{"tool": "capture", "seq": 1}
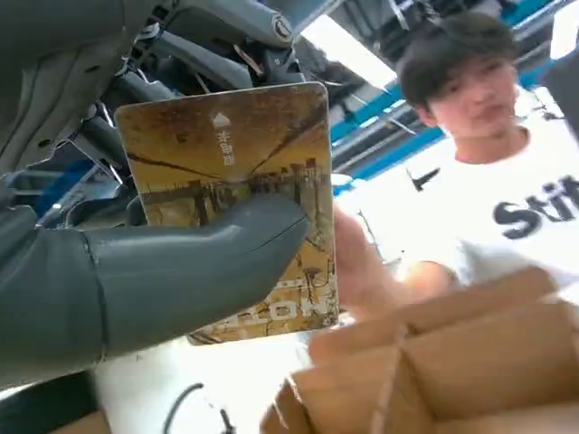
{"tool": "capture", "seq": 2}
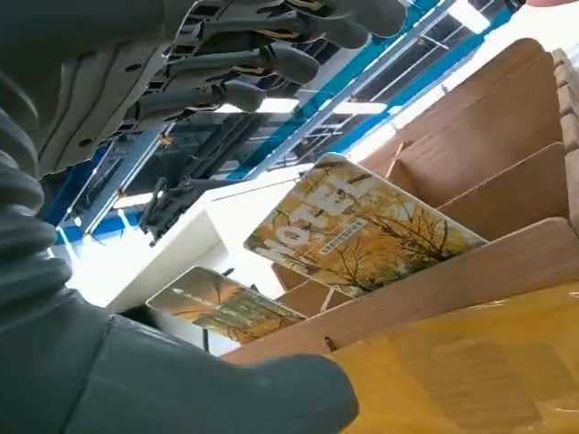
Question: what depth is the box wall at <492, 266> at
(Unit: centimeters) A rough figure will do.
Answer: 10 cm.

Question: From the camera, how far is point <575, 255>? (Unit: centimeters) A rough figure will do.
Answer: 9 cm.

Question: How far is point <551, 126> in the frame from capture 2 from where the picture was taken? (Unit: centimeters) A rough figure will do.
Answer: 19 cm.

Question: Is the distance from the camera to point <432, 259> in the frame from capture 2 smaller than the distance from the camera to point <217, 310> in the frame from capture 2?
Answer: Yes.

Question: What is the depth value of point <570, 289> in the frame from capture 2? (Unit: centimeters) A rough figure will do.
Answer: 9 cm.

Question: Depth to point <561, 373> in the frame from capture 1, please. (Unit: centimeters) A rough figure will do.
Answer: 21 cm.

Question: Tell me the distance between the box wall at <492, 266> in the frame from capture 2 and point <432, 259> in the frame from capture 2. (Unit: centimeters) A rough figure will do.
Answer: 2 cm.

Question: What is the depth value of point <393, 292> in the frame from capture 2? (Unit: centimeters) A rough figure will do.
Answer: 13 cm.

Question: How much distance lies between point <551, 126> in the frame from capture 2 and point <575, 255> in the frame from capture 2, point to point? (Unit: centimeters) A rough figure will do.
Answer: 14 cm.

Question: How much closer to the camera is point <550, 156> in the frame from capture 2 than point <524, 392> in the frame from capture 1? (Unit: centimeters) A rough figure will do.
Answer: 10 cm.

